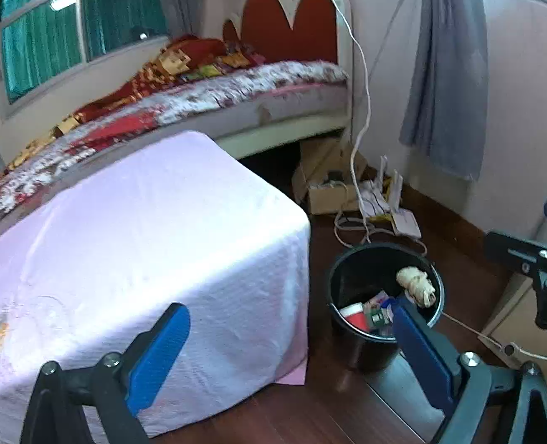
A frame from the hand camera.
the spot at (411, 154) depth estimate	0.916 meters
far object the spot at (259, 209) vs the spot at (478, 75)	the spot at (478, 75)
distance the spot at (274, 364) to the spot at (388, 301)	0.311 meters
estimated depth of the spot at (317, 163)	1.150 meters
